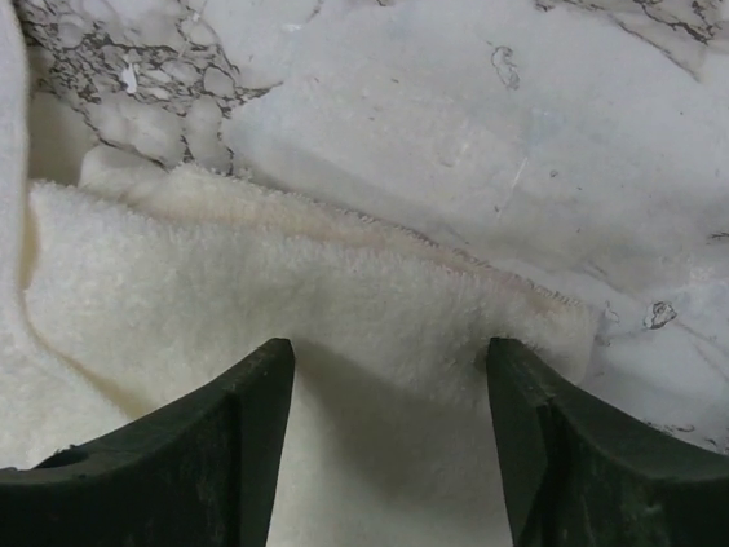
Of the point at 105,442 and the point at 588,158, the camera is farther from the point at 588,158.
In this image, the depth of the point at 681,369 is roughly 5.6 inches.
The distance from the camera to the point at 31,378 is 6.7 inches.
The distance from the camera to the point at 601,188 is 5.7 inches.
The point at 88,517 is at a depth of 2.2 inches.
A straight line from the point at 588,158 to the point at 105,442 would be 5.0 inches long.
